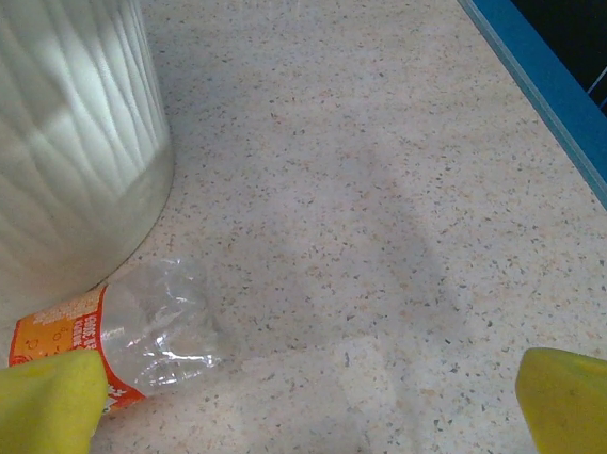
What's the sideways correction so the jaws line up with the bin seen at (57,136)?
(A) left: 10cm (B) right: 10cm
A
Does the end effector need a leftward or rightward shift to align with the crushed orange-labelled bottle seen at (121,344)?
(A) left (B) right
A
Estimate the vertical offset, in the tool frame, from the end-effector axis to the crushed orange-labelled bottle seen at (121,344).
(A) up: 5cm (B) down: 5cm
B
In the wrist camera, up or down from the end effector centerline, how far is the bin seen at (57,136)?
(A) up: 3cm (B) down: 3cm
A
